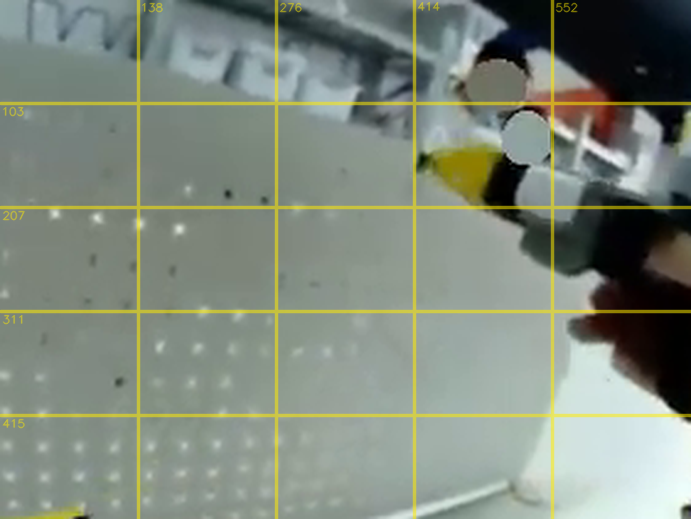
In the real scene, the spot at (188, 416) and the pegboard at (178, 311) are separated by 8.1 centimetres, point to point.
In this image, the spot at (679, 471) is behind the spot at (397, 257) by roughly 33.0 centimetres.
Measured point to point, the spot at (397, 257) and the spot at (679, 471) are 74.3 centimetres apart.
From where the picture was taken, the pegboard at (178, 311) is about 32.1 centimetres away.
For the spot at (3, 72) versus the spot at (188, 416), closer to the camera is the spot at (3, 72).
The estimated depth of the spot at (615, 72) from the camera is 403.3 centimetres.
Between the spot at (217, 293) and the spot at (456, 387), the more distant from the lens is the spot at (456, 387).
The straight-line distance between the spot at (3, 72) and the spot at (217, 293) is 19.2 centimetres.
